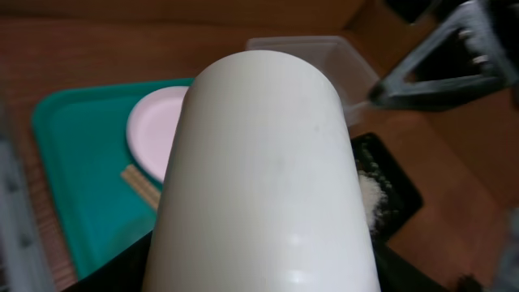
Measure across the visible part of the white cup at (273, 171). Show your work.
Physical size: about 5.9 cm
Edges: (167, 171), (356, 171)
Size in pixels = 356 - 167 = 189 px
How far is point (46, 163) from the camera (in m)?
0.30
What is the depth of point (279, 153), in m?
0.07
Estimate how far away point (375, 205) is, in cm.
52.8
